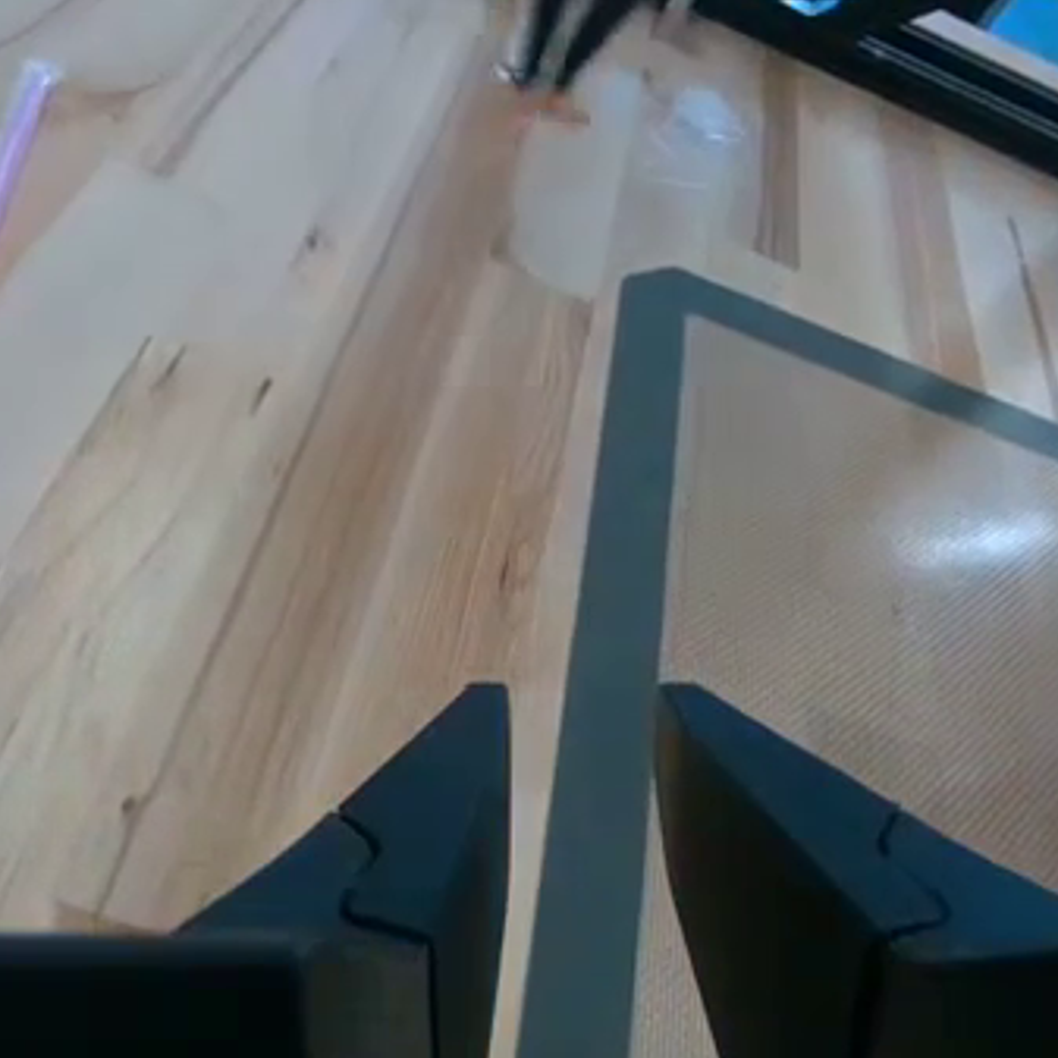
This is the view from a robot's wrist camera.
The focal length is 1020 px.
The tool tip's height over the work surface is 138 millimetres.
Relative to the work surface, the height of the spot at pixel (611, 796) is 0 millimetres.
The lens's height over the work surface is 229 millimetres.
